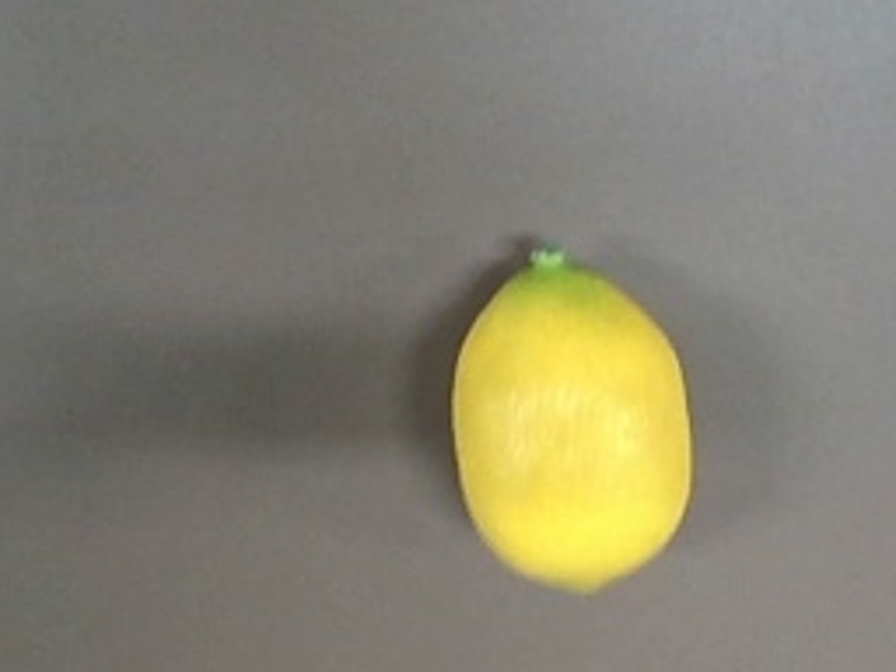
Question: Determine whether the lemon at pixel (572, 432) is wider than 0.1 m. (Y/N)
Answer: N.

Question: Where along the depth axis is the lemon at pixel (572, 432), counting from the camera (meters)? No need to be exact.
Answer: 0.33 m or so.

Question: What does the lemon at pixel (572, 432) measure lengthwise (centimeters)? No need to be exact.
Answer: Roughly 8 cm at its longest.

